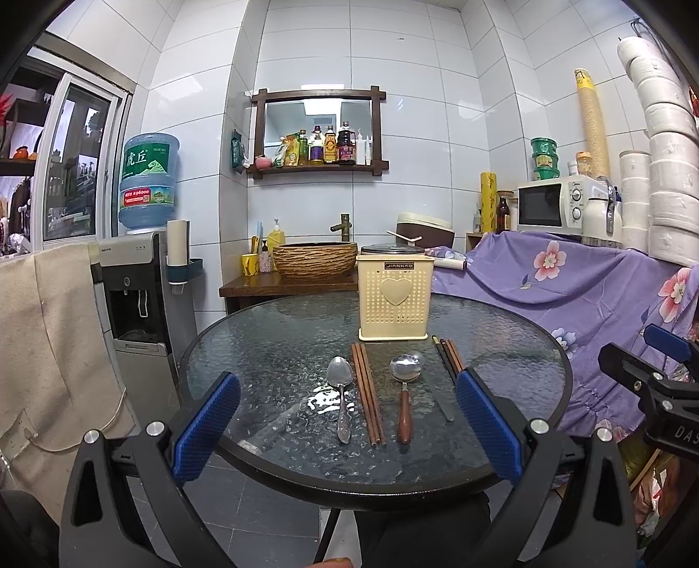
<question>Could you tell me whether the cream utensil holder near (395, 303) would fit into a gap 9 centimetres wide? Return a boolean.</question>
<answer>False</answer>
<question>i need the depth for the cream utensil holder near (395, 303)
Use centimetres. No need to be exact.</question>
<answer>That's 49 centimetres.</answer>
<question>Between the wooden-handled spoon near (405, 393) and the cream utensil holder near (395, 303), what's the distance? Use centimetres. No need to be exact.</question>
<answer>It's about 20 centimetres.</answer>
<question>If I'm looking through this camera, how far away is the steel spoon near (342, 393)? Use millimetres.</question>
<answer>That's 333 millimetres.</answer>
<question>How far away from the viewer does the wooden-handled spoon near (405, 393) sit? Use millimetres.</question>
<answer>The camera is 315 millimetres from the wooden-handled spoon near (405, 393).</answer>
